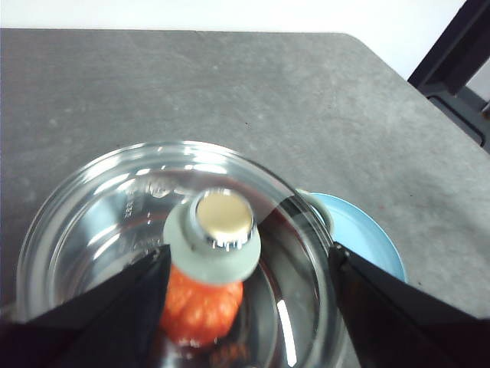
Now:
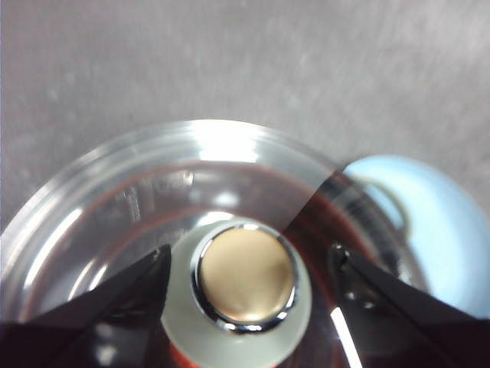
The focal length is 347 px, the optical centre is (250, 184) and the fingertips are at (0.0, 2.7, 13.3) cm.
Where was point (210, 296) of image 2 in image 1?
[203, 225]
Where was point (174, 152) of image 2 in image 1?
[165, 162]
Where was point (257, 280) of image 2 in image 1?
[230, 218]
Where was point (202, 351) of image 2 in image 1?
[195, 267]
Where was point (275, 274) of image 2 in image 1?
[240, 215]
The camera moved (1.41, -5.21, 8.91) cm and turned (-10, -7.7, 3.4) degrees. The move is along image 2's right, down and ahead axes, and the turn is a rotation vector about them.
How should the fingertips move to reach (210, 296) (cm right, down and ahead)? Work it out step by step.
Same point in image 1: (203, 225)
Lens distortion: small
Without the rotation = (203, 225) rotated by (10, 7.7, -3.4) degrees = (251, 165)
Parallax in y = 165 - 296 = -131 px
Pixels from centre = 165 - 184 = -19 px
Depth = (focal length · move down - pixels from centre · move ahead) / parallax = (347 · (-5.21) - (-19) · 8.91) / (-131) = (-1807.87 - (-169.29)) / (-131) = -1638.58 / (-131) = 12.5 cm
Right of the camera = (x - centre x) · depth / focal length = (210 - 250) · 12.5 / 347 = -1.4 cm
Down from the camera = (y - centre y) · depth / focal length = (296 - 184) · 12.5 / 347 = 4.0 cm
From the fingertips = (right, down, depth) - fingertips = (-1.4, 4.0, 12.5) - (0.0, 2.7, 13.3) = (-1.4, 1.3, -0.8) cm
Between the fingers? yes
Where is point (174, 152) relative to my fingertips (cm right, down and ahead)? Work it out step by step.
Same point in image 1: (165, 162)
Lens distortion: small
Without the rotation = (165, 162) rotated by (10, 7.7, -3.4) degrees = (209, 105)
Parallax in y = 105 - 152 = -47 px
Pixels from centre = 105 - 184 = -79 px
Depth = (focal length · move down - pixels from centre · move ahead) / parallax = (347 · (-5.21) - (-79) · 8.91) / (-47) = (-1807.87 - (-703.89)) / (-47) = -1103.98 / (-47) = 23.5 cm
Right of the camera = (x - centre x) · depth / focal length = (174 - 250) · 23.5 / 347 = -5.1 cm
Down from the camera = (y - centre y) · depth / focal length = (152 - 184) · 23.5 / 347 = -2.2 cm
From the fingertips = (right, down, depth) - fingertips = (-5.1, -2.2, 23.5) - (0.0, 2.7, 13.3) = (-5.1, -4.9, 10.2) cm
Between the fingers? no
